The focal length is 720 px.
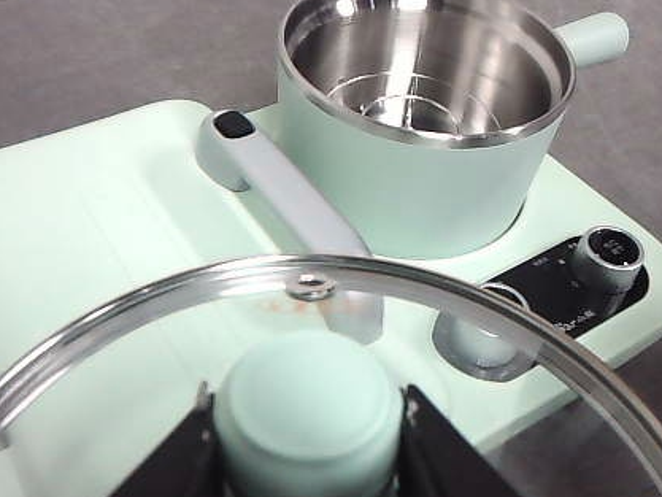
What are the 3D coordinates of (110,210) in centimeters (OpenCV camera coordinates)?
(-11.0, -1.9, 35.7)

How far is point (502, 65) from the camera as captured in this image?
429 mm

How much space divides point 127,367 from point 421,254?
235mm

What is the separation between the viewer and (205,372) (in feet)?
0.613

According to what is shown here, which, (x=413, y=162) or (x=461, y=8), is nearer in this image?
(x=413, y=162)

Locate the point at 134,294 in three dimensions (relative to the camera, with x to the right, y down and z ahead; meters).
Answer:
(-0.050, 0.012, 0.182)

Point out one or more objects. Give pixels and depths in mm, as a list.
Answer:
- mint-green steamer pot (423, 115): 451 mm
- dial (604, 251): 386 mm

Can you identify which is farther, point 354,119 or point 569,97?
point 569,97

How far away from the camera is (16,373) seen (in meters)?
0.165

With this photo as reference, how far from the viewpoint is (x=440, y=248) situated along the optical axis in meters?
0.389

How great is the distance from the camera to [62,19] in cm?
62.6

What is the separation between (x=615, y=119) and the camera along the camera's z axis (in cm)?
59.1

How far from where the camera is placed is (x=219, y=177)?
14.58 inches

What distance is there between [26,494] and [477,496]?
0.739 ft

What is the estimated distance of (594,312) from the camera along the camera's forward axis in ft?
1.248

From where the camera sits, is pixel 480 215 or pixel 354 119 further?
pixel 480 215

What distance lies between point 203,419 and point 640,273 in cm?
34.6

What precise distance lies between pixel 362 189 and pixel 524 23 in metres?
0.147
